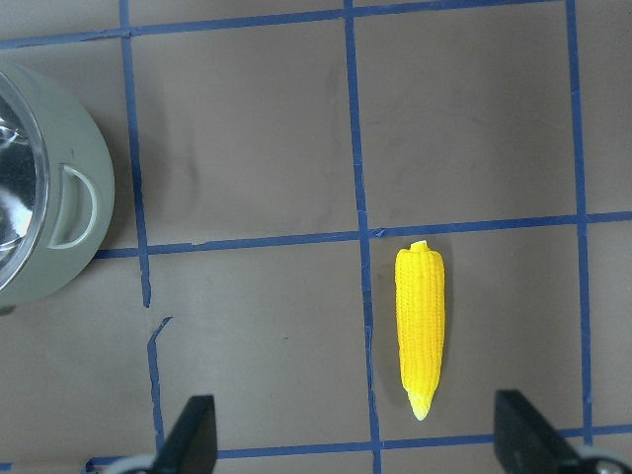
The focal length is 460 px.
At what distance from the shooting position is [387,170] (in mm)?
496

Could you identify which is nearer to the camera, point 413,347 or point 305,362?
point 413,347

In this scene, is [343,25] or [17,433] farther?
[17,433]

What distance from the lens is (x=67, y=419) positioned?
52.0 centimetres

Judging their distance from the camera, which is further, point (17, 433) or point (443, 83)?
point (17, 433)

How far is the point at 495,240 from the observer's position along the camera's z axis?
49.8 cm

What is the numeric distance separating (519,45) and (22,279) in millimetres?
532

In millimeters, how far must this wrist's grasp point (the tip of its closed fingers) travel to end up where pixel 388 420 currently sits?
386

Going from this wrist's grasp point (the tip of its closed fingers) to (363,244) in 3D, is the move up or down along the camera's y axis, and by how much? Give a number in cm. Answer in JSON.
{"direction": "up", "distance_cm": 5.2}

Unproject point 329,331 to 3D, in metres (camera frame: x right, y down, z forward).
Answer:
(0.013, 0.102, 0.508)

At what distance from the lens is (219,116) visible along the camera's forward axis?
1.628 feet

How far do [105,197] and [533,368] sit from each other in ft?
1.59

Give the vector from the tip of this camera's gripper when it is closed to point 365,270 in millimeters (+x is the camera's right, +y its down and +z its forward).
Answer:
(41, -23, 342)

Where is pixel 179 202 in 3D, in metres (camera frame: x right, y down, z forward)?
(-0.151, -0.039, 0.503)

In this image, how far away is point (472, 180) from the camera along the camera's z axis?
0.49 metres

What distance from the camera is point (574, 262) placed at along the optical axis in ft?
1.63

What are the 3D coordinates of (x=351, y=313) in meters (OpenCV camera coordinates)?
(0.037, 0.082, 0.506)

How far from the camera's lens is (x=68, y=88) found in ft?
1.64

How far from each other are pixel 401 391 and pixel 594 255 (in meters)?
0.26

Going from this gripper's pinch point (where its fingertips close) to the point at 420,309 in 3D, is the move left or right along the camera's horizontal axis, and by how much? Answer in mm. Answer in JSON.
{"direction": "right", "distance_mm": 91}

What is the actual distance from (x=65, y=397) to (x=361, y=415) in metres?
0.34

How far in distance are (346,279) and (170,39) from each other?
32.2 cm

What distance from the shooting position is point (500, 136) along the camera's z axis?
491 mm

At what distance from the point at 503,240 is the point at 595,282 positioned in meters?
0.11

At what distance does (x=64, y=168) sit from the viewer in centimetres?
38.3
